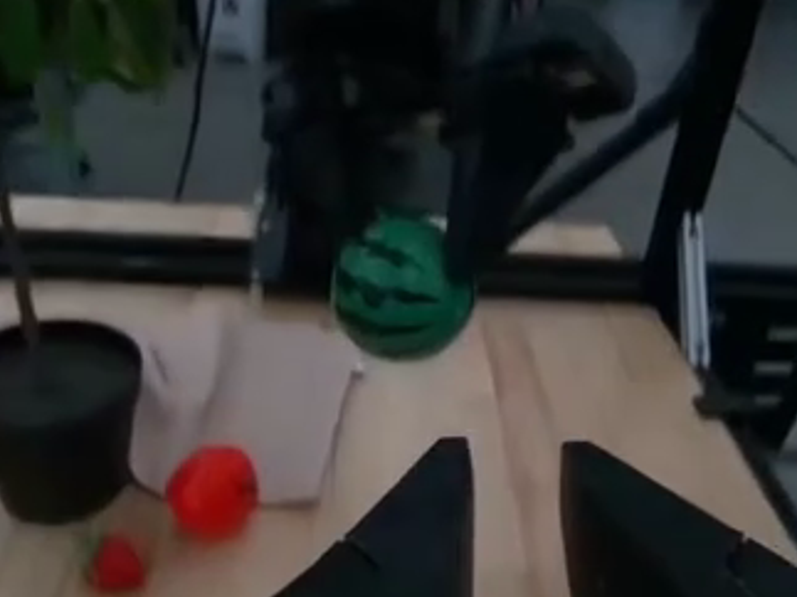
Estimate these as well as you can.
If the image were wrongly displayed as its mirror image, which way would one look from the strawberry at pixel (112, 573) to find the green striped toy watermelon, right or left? left
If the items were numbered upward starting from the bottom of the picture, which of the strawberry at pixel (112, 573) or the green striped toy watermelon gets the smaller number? the strawberry
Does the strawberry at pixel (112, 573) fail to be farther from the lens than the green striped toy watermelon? no
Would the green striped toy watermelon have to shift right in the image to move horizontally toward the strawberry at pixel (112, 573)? no
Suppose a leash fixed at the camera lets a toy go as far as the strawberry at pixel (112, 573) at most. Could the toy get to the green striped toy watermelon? yes
